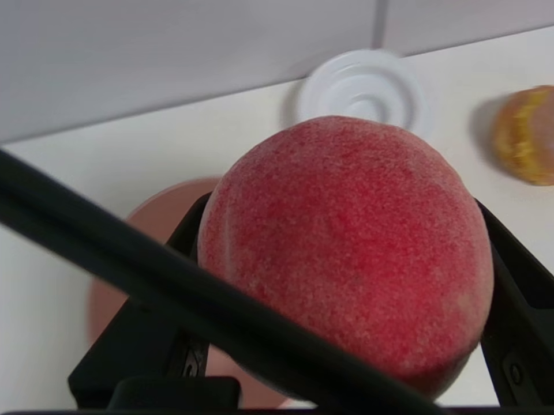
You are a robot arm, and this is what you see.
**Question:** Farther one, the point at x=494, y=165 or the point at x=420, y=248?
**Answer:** The point at x=494, y=165

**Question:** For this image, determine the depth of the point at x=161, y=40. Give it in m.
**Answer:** About 0.277 m

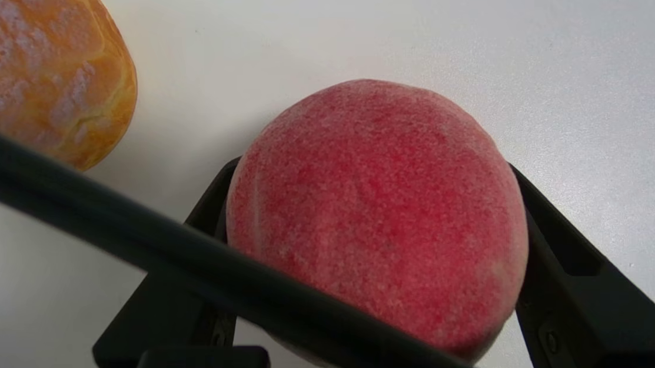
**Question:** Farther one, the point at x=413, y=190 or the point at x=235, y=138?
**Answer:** The point at x=235, y=138

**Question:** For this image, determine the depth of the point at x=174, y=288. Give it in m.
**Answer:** About 0.074 m

